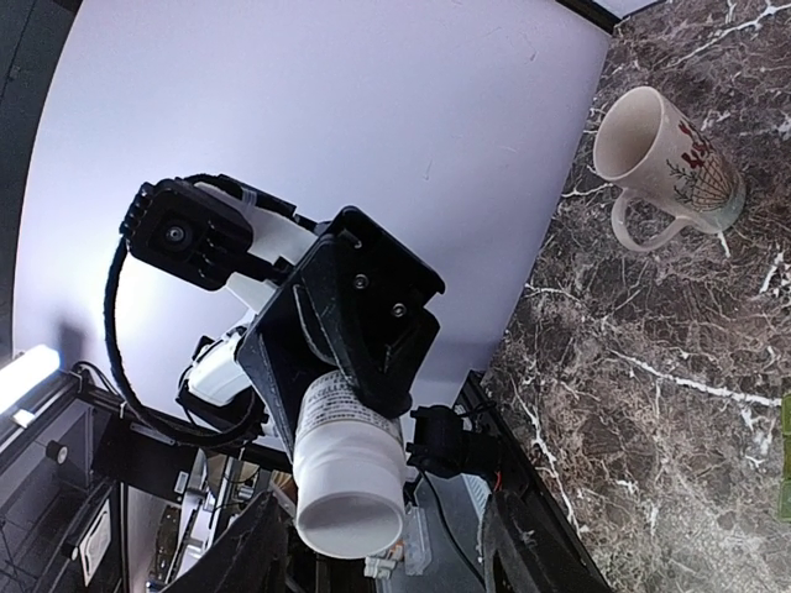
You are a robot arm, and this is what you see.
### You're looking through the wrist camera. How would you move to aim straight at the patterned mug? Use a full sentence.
To aim the arm at the patterned mug, jog it 7.9 inches right and 2.8 inches up.

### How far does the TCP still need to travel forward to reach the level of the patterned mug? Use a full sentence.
The approach depth from the fingertips to the patterned mug is about 8.8 inches.

